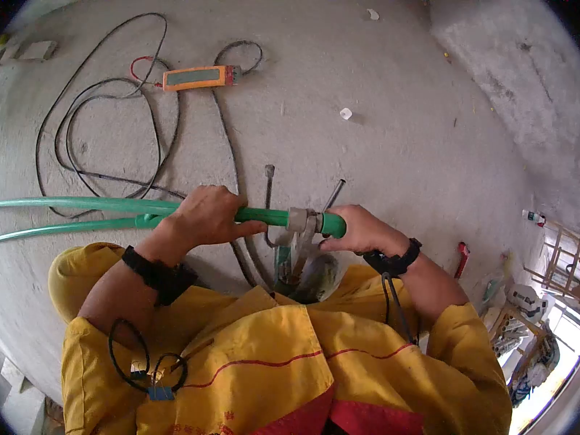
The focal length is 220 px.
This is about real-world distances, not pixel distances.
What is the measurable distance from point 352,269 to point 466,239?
0.64 metres

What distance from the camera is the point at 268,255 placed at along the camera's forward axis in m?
0.60

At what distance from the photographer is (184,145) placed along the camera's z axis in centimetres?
49.4

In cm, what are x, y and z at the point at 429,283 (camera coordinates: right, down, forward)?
(22.0, 10.2, 29.1)

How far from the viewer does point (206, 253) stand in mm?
571

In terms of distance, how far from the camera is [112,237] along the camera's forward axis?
0.49 meters

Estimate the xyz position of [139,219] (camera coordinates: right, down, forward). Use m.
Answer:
(-0.384, 0.001, 0.476)

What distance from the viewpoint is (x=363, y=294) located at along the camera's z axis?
0.43 metres

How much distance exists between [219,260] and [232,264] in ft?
0.13

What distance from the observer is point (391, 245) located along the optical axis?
0.33m

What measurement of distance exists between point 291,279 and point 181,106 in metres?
0.50

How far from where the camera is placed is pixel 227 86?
1.563 ft

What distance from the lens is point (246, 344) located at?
20.5 centimetres

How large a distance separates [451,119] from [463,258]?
59.3 cm

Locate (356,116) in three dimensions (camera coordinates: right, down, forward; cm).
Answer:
(18.8, -28.5, 56.1)

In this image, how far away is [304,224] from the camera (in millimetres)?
350
